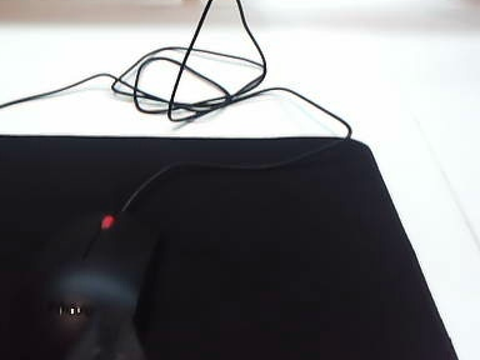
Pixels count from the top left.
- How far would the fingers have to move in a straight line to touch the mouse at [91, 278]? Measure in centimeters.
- Around 18 cm, I'd say.
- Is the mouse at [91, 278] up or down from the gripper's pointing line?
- Move down.
